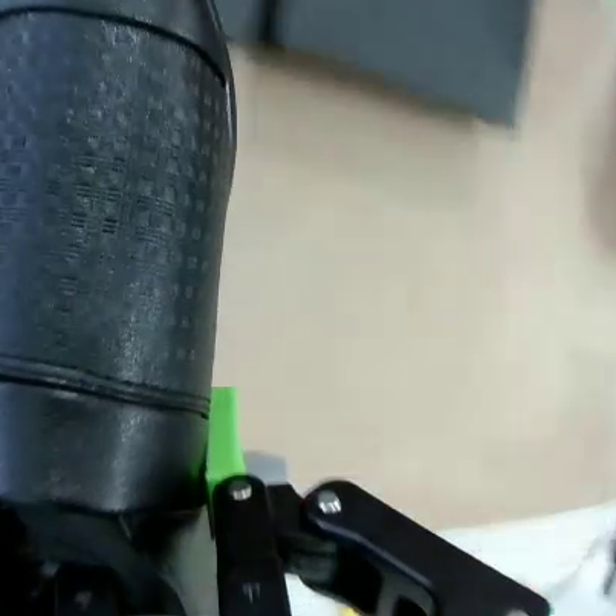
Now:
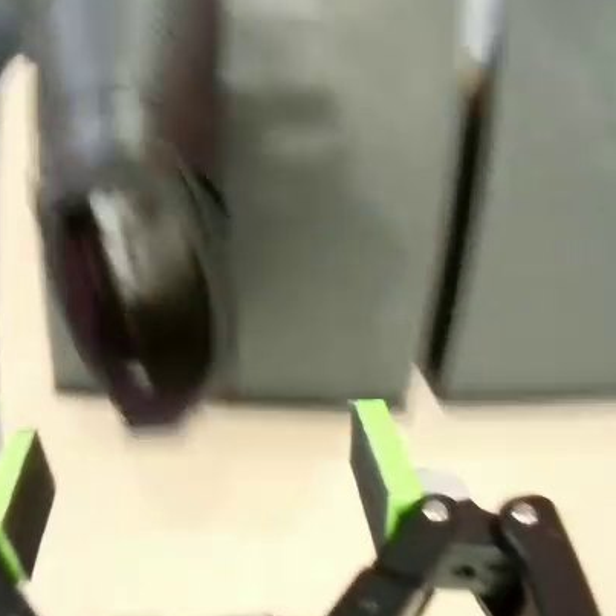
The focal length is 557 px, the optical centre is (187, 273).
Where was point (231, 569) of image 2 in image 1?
hidden
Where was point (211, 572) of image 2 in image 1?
hidden
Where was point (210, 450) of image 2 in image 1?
hidden
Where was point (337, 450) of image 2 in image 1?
hidden
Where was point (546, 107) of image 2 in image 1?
out of view
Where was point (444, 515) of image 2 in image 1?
on the gripper
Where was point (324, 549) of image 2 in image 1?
hidden
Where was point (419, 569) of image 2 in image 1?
on the gripper
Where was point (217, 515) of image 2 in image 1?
hidden
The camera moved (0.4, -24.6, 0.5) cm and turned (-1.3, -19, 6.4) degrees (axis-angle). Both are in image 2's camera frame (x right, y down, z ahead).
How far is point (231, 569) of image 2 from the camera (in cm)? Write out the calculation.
Same point in image 1: hidden, so can't triangulate
Estimated depth ≈ 39.5 cm
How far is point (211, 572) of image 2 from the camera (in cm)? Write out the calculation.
Same point in image 1: hidden, so can't triangulate
Estimated depth ≈ 39.8 cm
